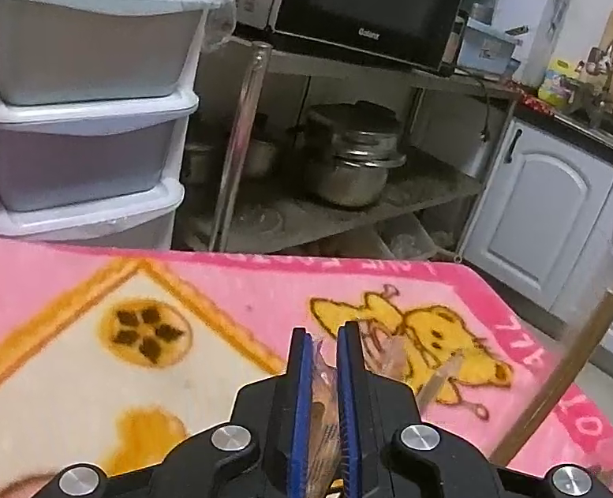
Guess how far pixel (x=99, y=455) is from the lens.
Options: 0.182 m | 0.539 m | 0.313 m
0.313 m

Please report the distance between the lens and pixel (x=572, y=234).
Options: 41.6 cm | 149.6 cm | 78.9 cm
149.6 cm

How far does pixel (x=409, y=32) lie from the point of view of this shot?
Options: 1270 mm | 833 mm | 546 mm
833 mm

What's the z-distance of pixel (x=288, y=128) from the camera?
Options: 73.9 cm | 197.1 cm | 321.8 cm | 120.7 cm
120.7 cm

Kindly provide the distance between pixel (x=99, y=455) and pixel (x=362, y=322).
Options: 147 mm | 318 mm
318 mm

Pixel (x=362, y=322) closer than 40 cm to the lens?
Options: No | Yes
No

